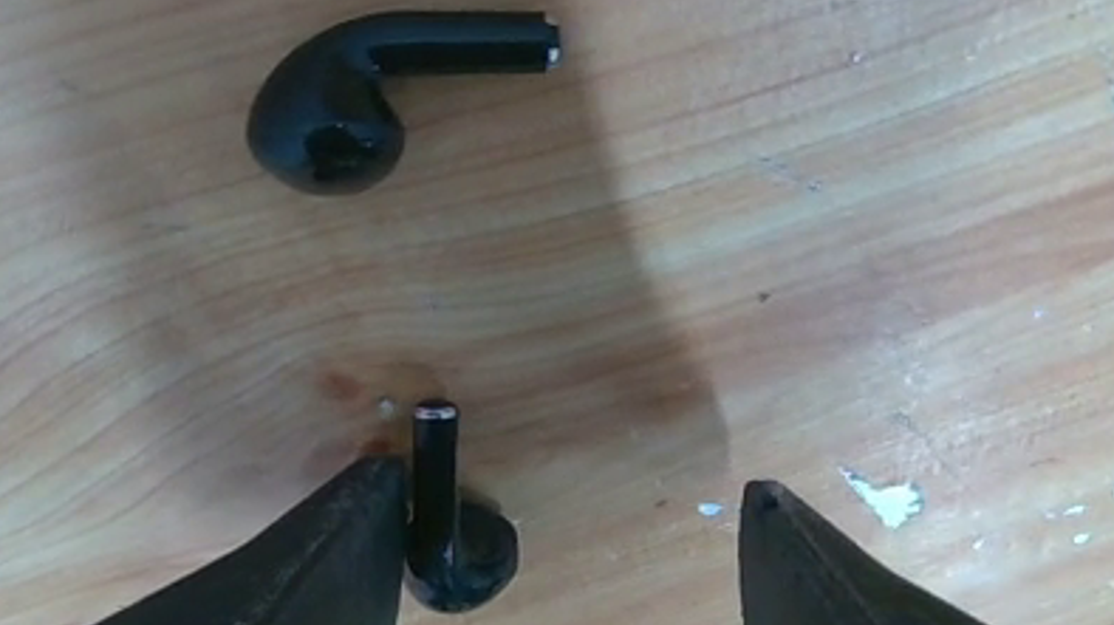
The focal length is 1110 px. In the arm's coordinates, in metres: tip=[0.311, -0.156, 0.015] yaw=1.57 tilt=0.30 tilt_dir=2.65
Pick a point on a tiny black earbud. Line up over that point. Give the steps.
Tiny black earbud: pixel (459, 538)
Spot straight below the gripper: (559, 463)
Error right in the image ~ -0.014 m
Error up in the image ~ -0.010 m
Image right, in the arm's axes = (cos(yaw), sin(yaw)) = (cos(1.57), sin(1.57)) = (0.001, 1.000)
Image up, in the arm's axes = (-sin(yaw), cos(yaw)) = (-1.000, 0.001)
Move = error right * image right + error up * image up = -0.014 * (0.001, 1.000) + (-0.010) * (-1.000, 0.001) = (0.010, -0.014) m
New position = tip + move = (0.311, -0.156) + (0.010, -0.014) = (0.321, -0.170) m
Distance to move = sqrt(0.010**2 + (-0.014)**2) = 0.017 m
Lined up to begin with (within 0.02 m)? 0.017 < 0.02, so yes
